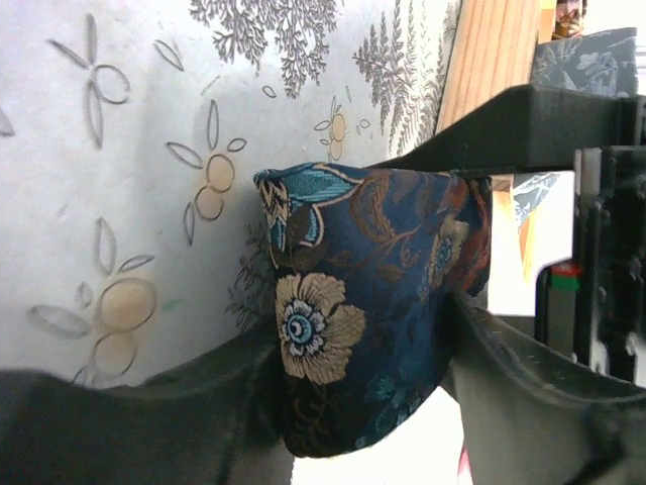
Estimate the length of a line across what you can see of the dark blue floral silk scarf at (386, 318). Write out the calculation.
Real size ≈ 6.7 cm
Endpoints: (370, 169), (399, 424)
Size in pixels = √((399 - 370)² + (424 - 169)²) = 257 px
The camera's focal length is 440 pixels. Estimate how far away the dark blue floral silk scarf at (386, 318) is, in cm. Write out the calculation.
Depth = focal length · real size / size in pixels = 440 · 6.7 / 257 = 11.5 cm
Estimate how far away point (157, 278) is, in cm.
9.2
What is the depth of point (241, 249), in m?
0.116
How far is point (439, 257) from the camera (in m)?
0.122
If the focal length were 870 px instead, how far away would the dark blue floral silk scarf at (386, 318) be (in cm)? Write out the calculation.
Depth = focal length · real size / size in pixels = 870 · 6.7 / 257 = 22.7 cm
